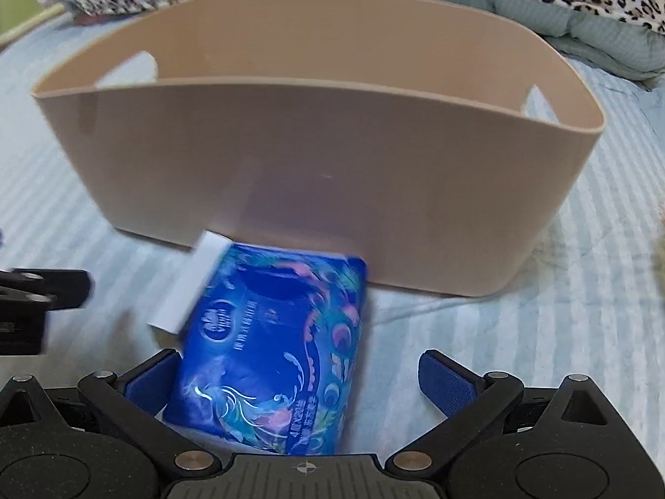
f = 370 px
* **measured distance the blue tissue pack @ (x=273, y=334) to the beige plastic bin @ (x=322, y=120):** 8 cm
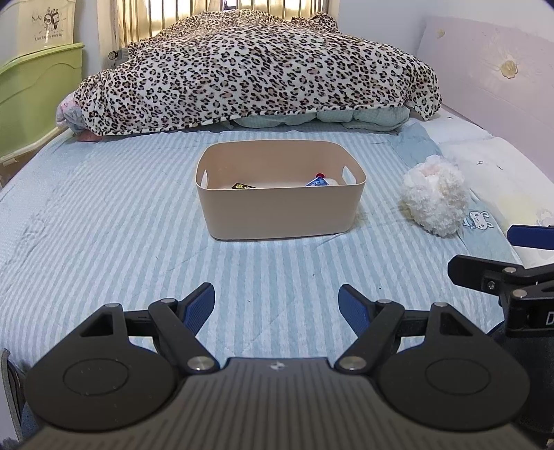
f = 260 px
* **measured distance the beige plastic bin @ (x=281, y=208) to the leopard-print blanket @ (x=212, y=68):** 63 cm
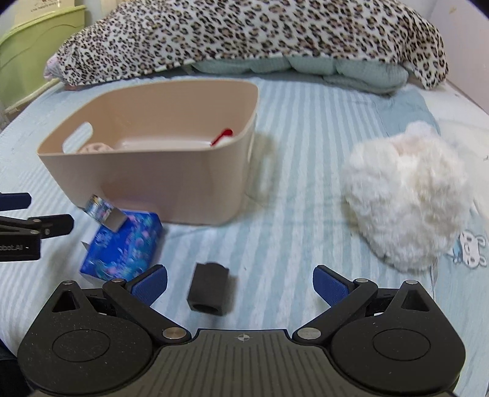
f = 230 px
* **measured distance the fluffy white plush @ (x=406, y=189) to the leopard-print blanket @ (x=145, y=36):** 79 cm
